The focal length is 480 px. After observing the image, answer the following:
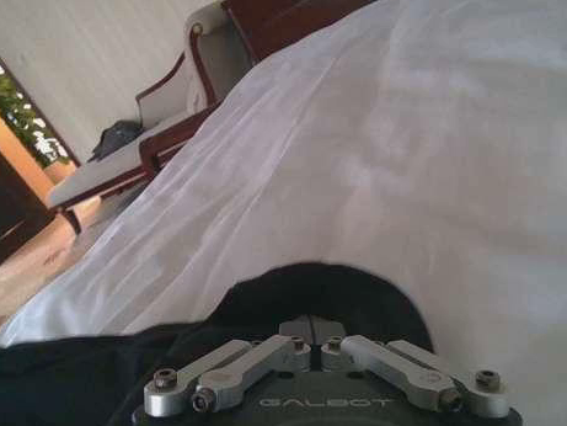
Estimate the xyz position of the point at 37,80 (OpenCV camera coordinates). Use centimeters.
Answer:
(-200.2, -107.8, 392.1)

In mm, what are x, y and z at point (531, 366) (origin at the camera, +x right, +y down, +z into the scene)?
(106, 65, 202)

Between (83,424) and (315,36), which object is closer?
(83,424)

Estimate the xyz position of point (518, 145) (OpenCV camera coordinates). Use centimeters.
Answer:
(16.9, -4.8, 34.4)

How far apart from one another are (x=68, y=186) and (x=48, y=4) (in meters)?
1.355

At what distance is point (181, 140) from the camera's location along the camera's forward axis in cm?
162.1

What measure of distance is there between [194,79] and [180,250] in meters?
2.595

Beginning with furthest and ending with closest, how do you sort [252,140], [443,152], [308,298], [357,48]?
[357,48] > [252,140] > [443,152] > [308,298]

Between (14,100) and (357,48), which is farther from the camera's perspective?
(14,100)

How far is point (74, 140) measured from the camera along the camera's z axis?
4.153 m

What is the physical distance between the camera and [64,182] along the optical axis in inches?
142.95

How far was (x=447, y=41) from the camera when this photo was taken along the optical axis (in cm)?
63.2

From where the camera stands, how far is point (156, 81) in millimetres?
3693

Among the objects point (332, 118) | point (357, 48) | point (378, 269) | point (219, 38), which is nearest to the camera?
point (378, 269)

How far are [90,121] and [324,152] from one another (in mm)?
3928

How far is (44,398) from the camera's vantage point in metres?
0.269

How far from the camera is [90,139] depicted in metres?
4.112

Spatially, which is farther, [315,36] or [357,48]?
[315,36]

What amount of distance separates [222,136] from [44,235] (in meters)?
4.000

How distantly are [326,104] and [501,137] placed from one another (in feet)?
1.056

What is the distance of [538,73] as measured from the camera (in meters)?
0.419

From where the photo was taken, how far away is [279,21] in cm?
282.1

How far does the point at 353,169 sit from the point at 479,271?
0.668 ft
